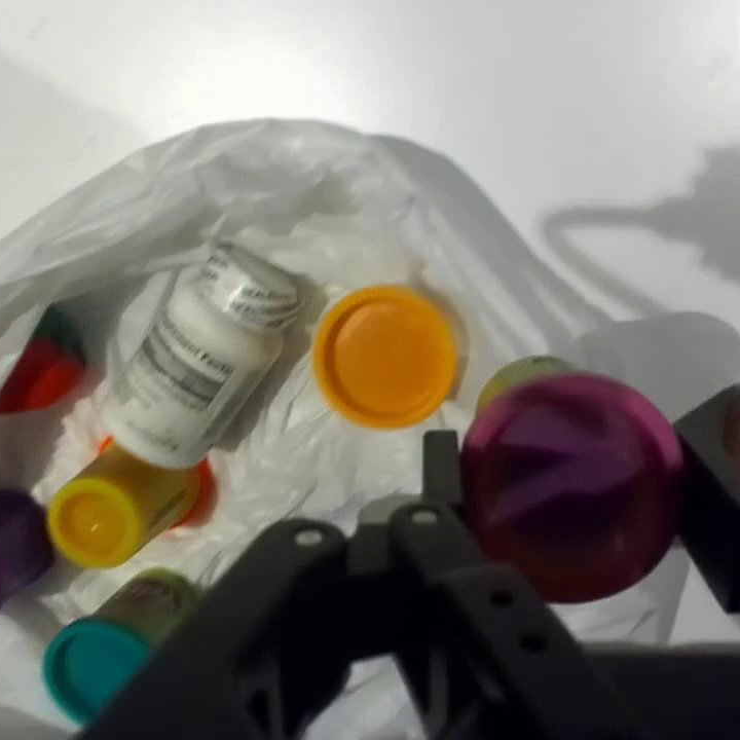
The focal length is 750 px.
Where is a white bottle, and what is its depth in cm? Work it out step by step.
Position in the image: (211, 347)
Edges: (139, 457), (265, 262)
Apparent span = √((265 - 139)² + (457 - 262)²) = 232 px
Real span ≈ 8.9 cm
Depth = focal length · real span / apparent span = 750 · 8.9 / 232 = 28.8 cm
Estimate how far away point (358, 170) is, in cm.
24.1
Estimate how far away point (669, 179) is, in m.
0.291
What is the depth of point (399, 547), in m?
0.118
